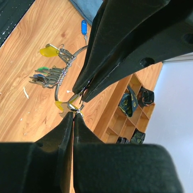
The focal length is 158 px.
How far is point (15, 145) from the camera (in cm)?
3.3
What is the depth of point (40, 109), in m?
0.450
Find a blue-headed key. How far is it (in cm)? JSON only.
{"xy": [83, 26], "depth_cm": 51.9}
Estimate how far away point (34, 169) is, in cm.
3.6
